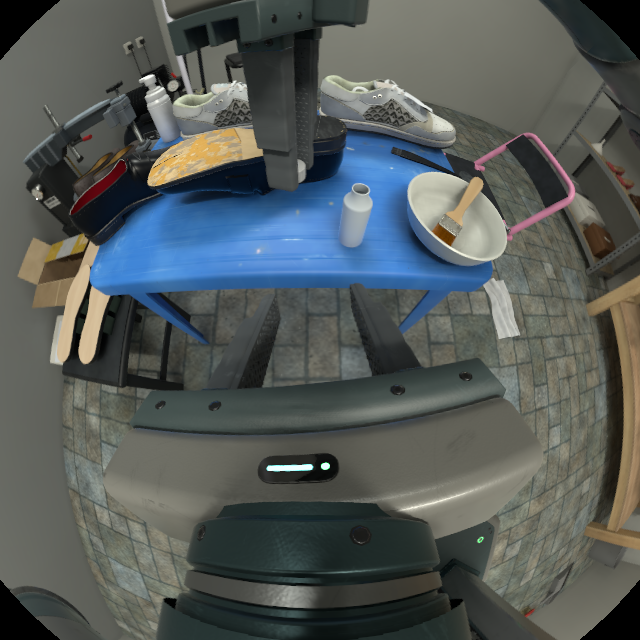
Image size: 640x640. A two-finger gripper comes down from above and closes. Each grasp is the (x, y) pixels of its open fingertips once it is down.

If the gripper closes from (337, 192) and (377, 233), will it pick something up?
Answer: Yes

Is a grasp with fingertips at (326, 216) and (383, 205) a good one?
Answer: Yes

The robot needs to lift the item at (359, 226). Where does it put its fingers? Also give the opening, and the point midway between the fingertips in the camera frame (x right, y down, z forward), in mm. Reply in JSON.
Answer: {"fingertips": [[332, 206], [379, 217]], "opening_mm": 52, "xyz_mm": [39, -116, 247]}

